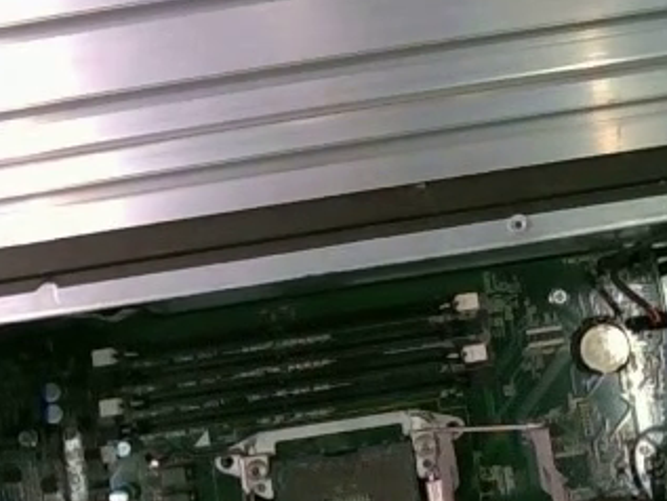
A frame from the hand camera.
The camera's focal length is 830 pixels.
depth check: the spot at pixel [68, 283] vs the spot at pixel [156, 154], which is farther
Reply in plain English.
Answer: The spot at pixel [156, 154].
How much is the distance from the spot at pixel [156, 154] to the spot at pixel [388, 398]? Use centimetres. Reply in plain English.
Answer: Estimated: 15.3 centimeters.
Depth estimate for the spot at pixel [365, 45], please. Use centimetres. Reply in plain English.
Answer: Roughly 38.7 centimeters.
What's the distance from my viewpoint to the spot at pixel [320, 51]? Use centimetres. Reply in plain English.
Answer: Its depth is about 38.7 centimeters.
Please report the distance between the lens and the spot at pixel [442, 350]. Use centimetres. Reply in plain English.
Answer: 34.0 centimeters or so.
i need the depth for the spot at pixel [388, 398]
Use centimetres. Reply in plain English.
Answer: Roughly 34.1 centimeters from the viewpoint.
please estimate depth for the spot at pixel [278, 434]
Use centimetres. Reply in plain English.
Answer: Looks like 34.1 centimeters.
